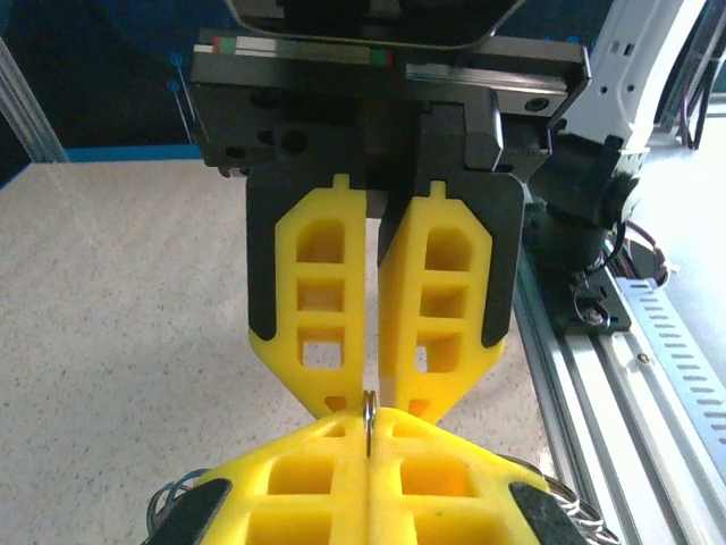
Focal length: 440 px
the surface at [47, 271] camera distance	51 cm
closer: the surface at [596, 229] or the surface at [214, 274]	the surface at [596, 229]
the surface at [596, 229] to the surface at [331, 305] dist	38 cm
